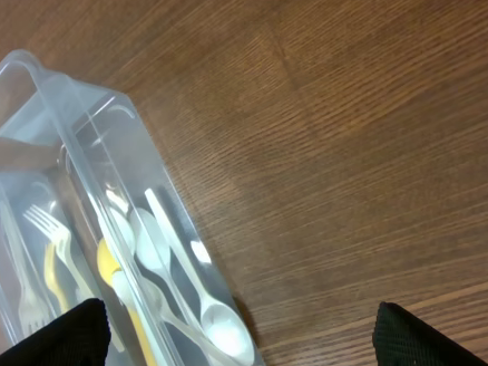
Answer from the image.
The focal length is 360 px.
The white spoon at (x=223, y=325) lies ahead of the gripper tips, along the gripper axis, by fourteen centimetres.
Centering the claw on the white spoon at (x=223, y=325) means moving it one centimetre to the left and fifteen centimetres down.
